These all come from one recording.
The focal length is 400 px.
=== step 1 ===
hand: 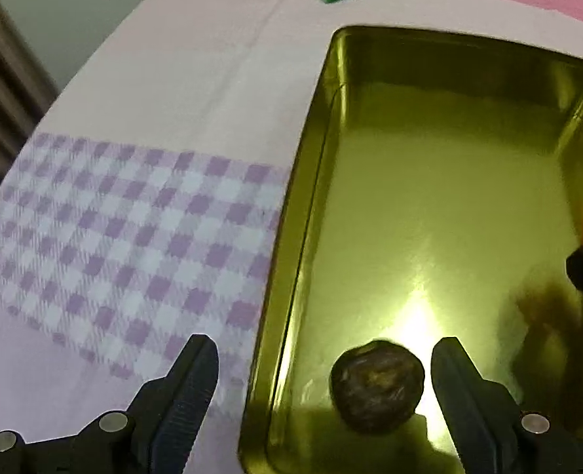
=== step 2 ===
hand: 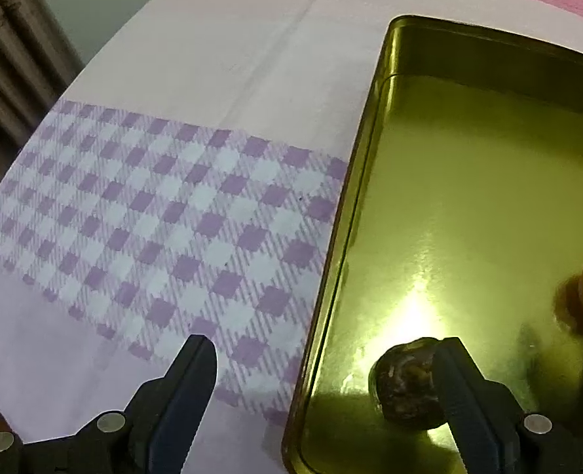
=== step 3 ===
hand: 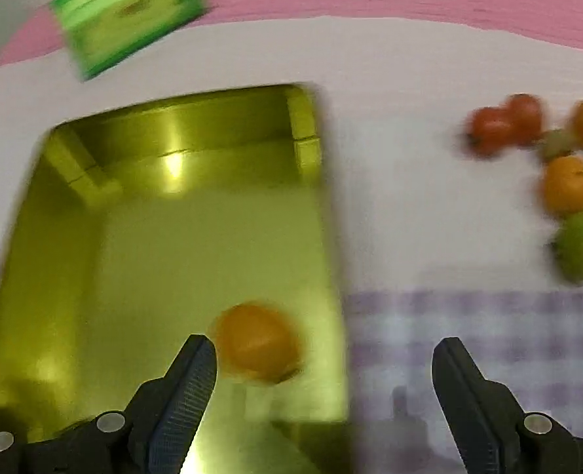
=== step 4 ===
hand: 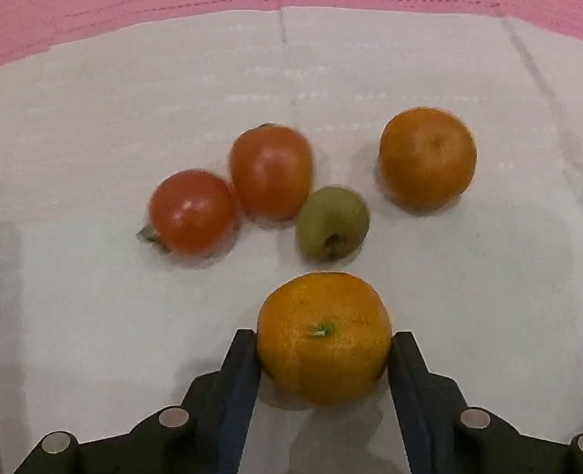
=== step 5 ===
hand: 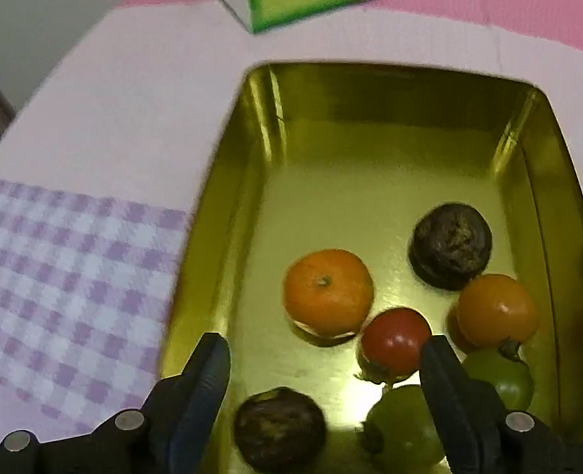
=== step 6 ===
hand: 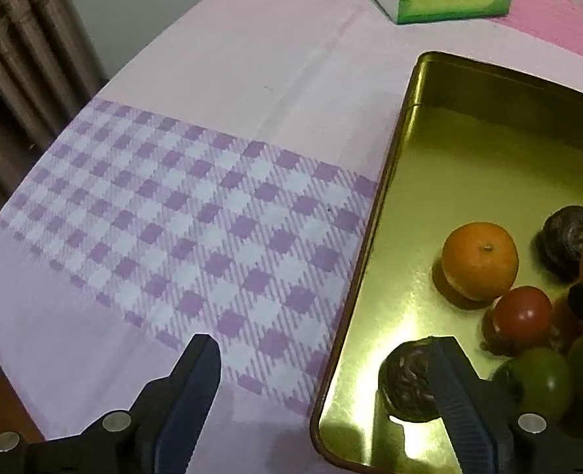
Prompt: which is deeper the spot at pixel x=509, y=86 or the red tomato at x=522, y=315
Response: spot at pixel x=509, y=86

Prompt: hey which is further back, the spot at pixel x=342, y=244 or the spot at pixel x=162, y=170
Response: spot at pixel x=162, y=170

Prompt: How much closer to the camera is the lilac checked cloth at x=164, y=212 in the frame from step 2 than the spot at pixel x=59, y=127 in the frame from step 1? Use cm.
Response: 6.6

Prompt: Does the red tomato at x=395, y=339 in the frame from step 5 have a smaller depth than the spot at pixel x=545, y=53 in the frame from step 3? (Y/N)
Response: Y

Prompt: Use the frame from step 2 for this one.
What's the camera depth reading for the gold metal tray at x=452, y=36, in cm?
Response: 19.6

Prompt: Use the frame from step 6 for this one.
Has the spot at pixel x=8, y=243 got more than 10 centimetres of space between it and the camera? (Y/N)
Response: Y

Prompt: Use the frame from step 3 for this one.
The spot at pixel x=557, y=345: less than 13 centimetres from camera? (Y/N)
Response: N

